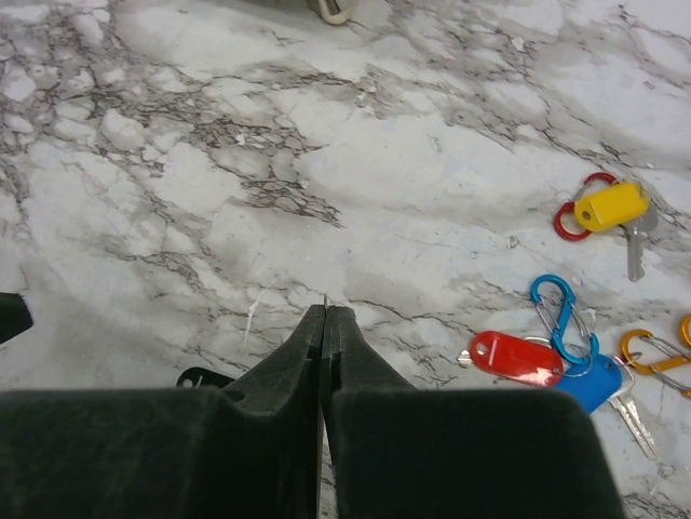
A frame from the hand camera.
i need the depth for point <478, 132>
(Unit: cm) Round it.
28 cm
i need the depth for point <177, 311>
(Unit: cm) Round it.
25 cm
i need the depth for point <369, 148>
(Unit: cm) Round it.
27 cm
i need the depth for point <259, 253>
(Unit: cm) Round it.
25 cm
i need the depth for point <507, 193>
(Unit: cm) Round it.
26 cm
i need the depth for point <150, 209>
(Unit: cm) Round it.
27 cm
